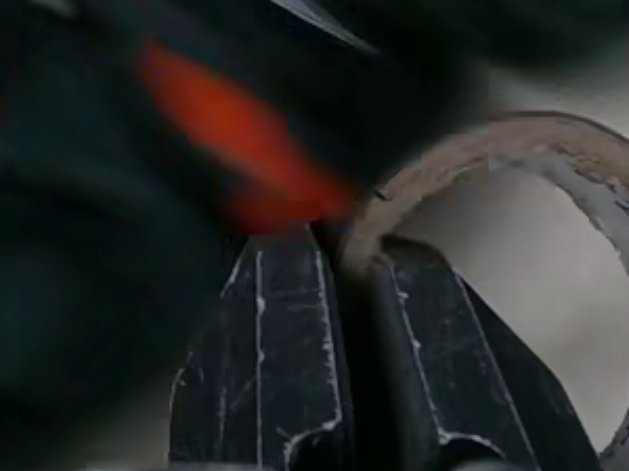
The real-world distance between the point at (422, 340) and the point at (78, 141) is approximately 11.8 centimeters.
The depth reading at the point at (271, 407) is 6.5 centimeters.
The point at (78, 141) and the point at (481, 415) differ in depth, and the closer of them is the point at (481, 415).
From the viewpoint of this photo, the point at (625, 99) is 16.8 centimeters away.
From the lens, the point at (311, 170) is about 16.6 centimeters away.
